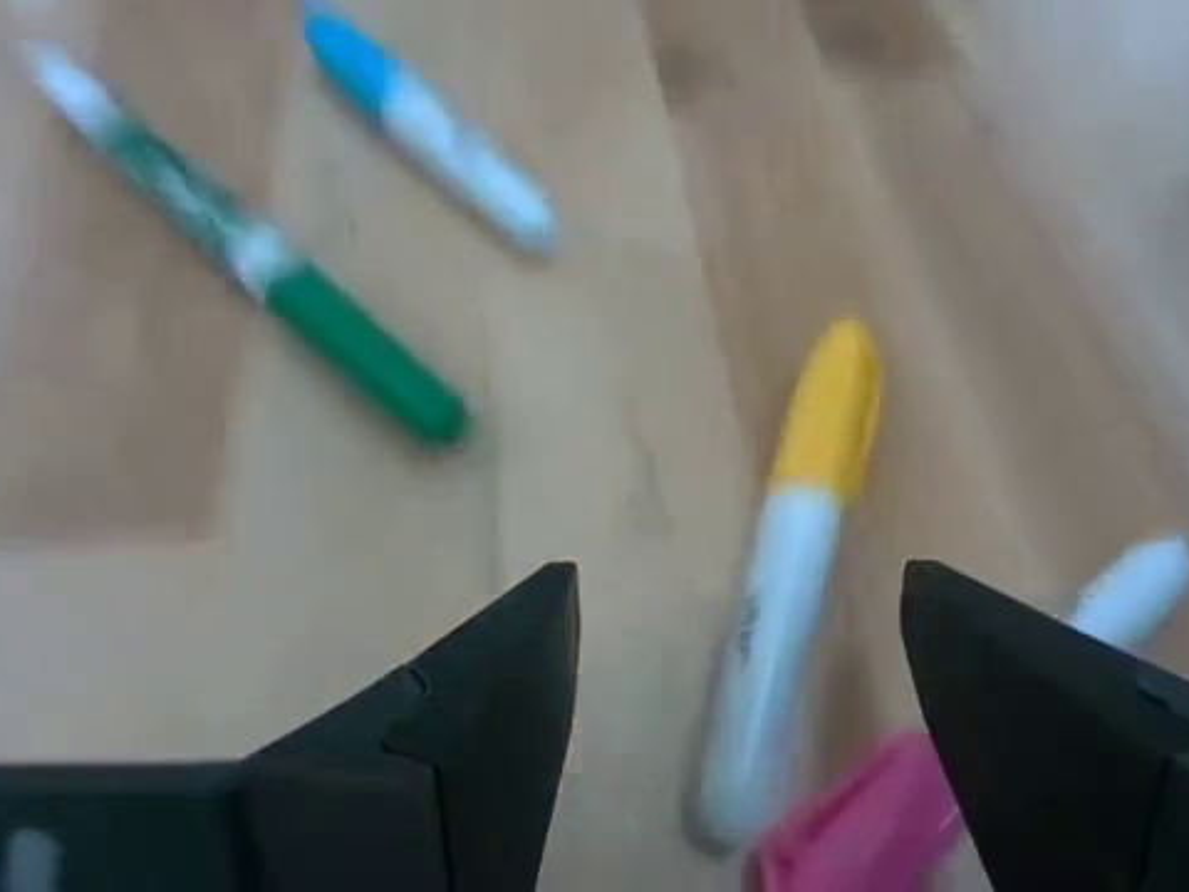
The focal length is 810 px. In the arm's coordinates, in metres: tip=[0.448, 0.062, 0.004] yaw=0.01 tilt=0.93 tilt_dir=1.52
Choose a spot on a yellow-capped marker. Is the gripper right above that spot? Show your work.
Yellow-capped marker: at (781, 576)
Going straight down, the gripper lands at: (728, 625)
Gap right in the picture ≈ 0.008 m
Gap up in the picture ≈ 0.006 m
Picture right, in the arm's axes = (cos(yaw), sin(yaw)) = (cos(0.01), sin(0.01)) = (1.000, 0.010)
Picture up, in the arm's axes = (-sin(yaw), cos(yaw)) = (-0.010, 1.000)
Move = gap right × picture right + gap up × picture up = 0.008 × (1.000, 0.010) + 0.006 × (-0.010, 1.000) = (0.008, 0.006) m
New position = tip + move = (0.448, 0.062) + (0.008, 0.006) = (0.456, 0.068) m
Length of the move = √(0.008² + 0.006²) = 0.010 m
Lined up (within 0.02 m)? 0.010 < 0.02, so yes
